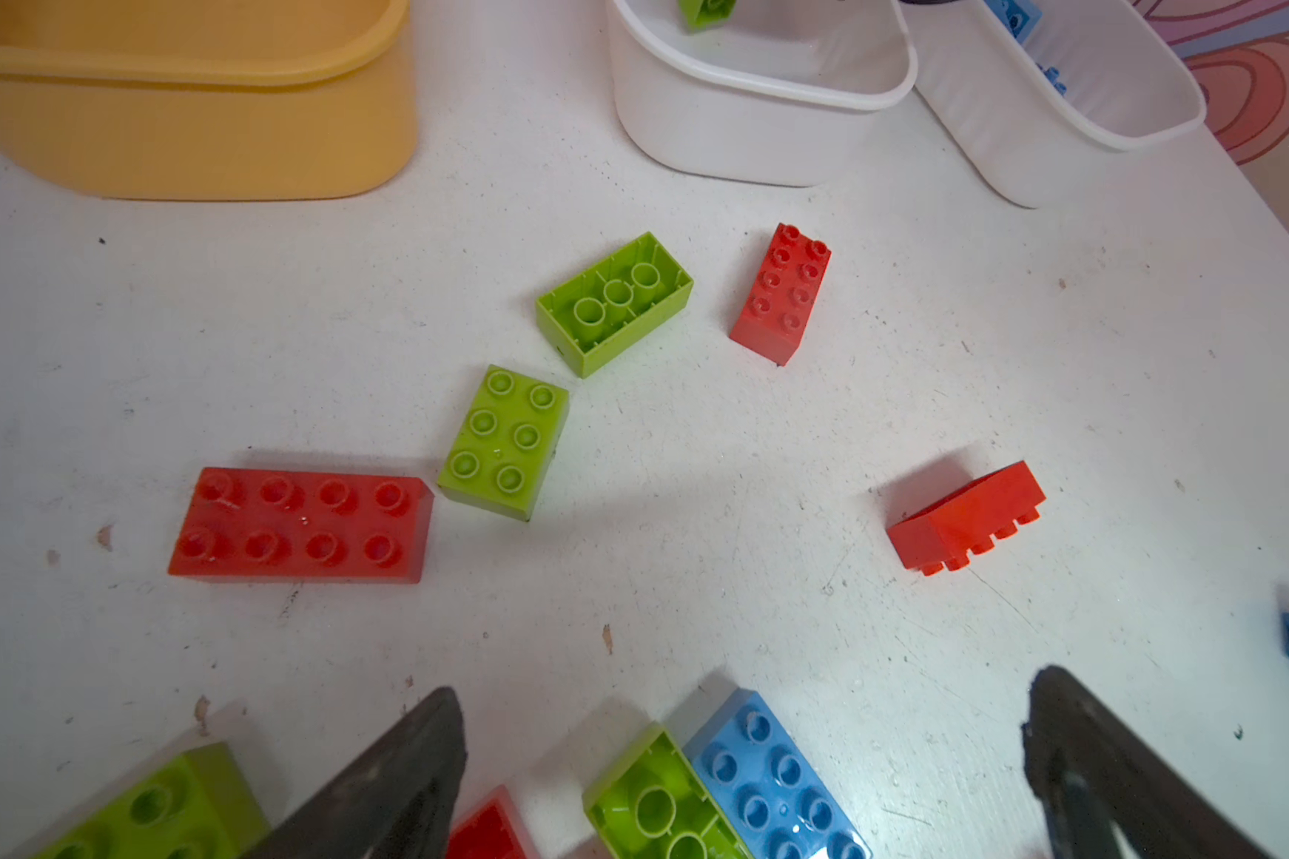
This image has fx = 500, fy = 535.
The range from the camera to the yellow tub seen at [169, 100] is 16.0 cm.
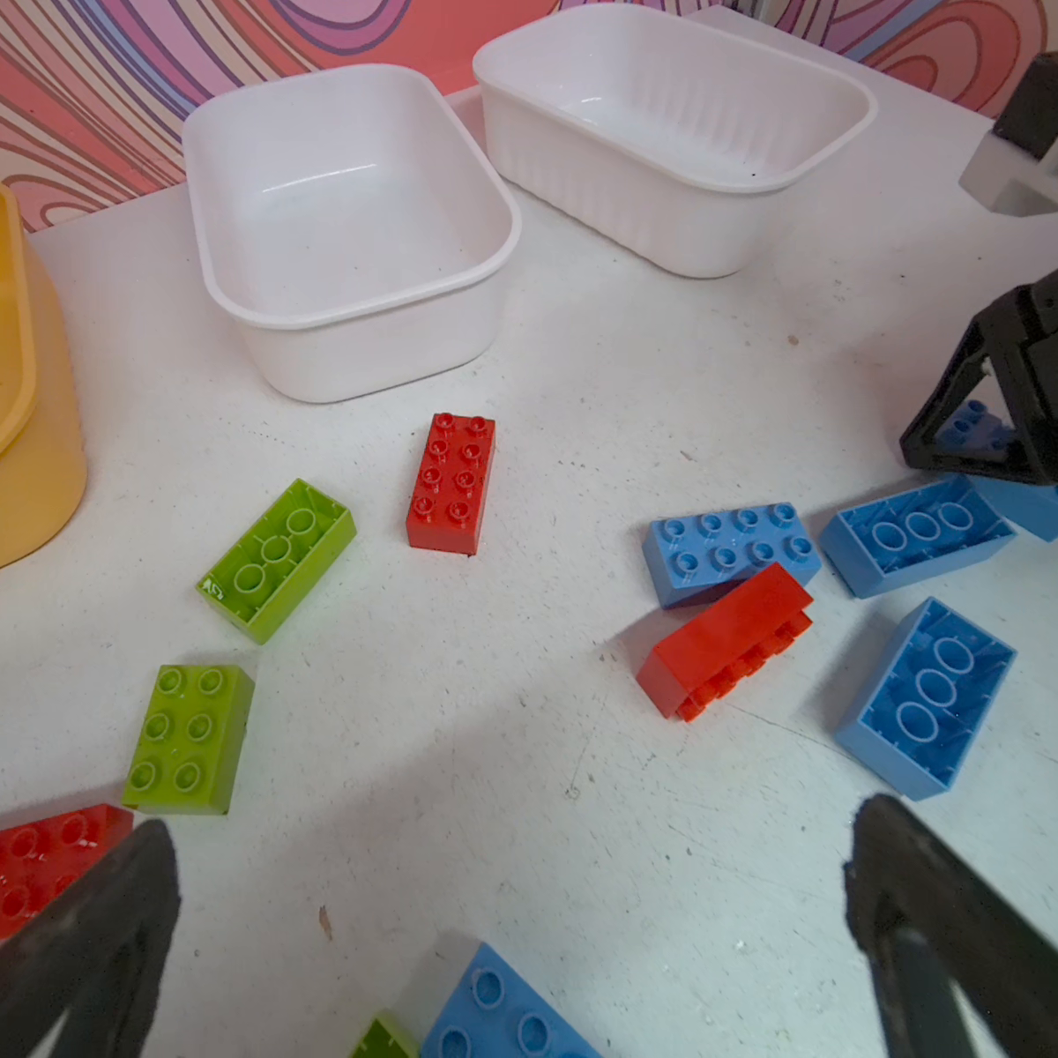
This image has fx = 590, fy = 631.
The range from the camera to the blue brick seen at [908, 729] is 21.9 cm.
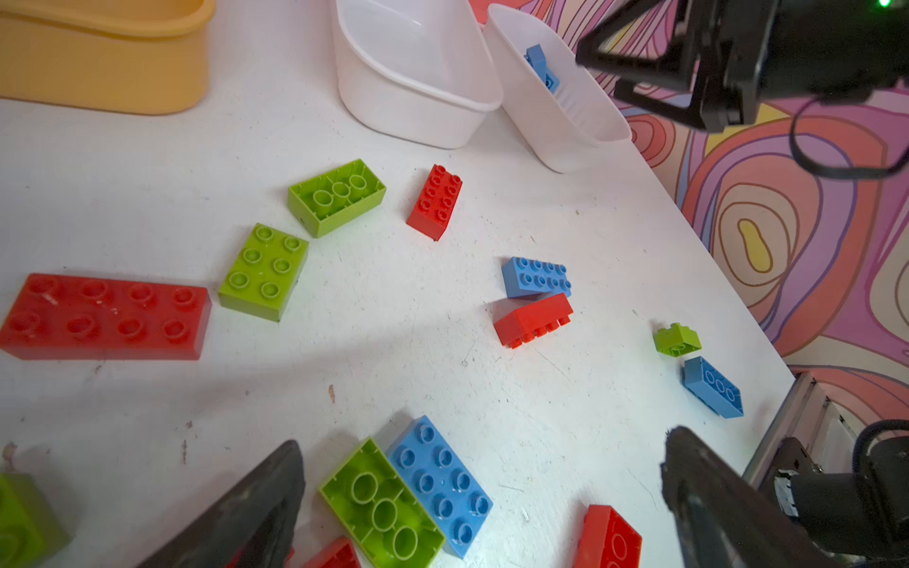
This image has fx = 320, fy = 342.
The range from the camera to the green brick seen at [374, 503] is 16.1 cm.
